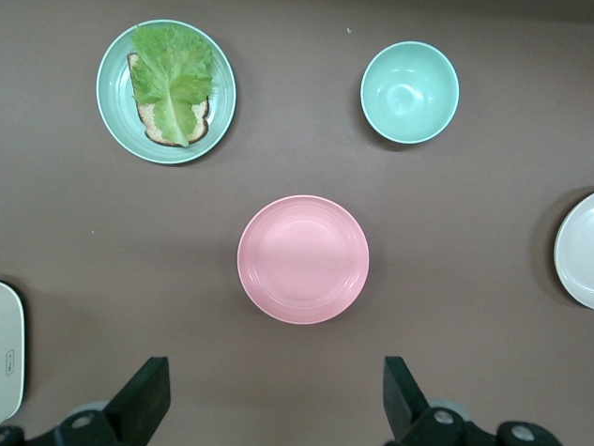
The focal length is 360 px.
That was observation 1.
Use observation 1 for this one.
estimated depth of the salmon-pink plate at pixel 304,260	566 mm
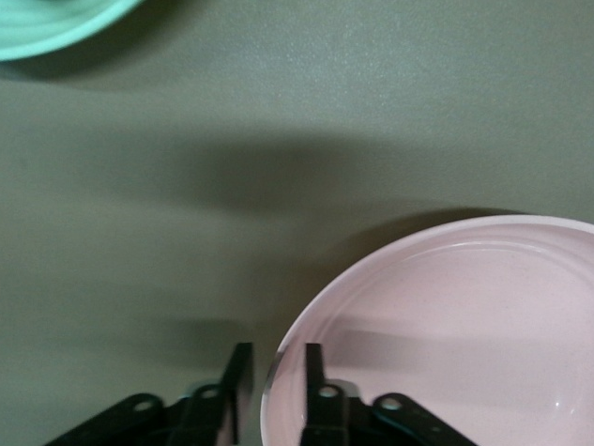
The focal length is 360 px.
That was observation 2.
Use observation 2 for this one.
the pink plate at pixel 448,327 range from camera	163 mm
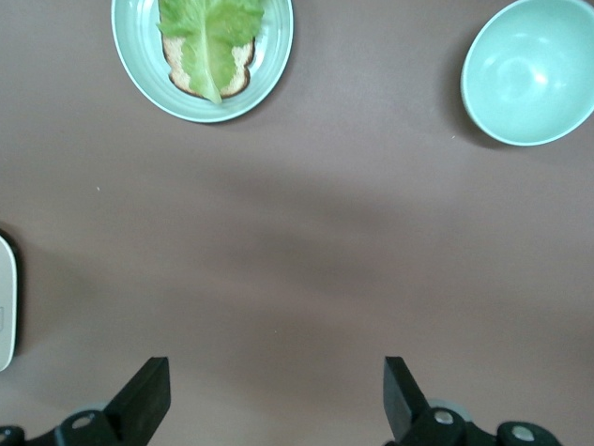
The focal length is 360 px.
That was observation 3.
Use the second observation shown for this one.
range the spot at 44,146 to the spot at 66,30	52 mm
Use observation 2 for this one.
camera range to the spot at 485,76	141 mm
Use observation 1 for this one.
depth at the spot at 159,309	580 mm
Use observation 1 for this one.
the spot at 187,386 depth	593 mm
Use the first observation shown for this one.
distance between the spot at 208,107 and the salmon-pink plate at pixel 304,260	271 mm
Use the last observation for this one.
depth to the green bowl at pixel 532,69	378 mm
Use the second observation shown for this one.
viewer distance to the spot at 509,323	162 mm
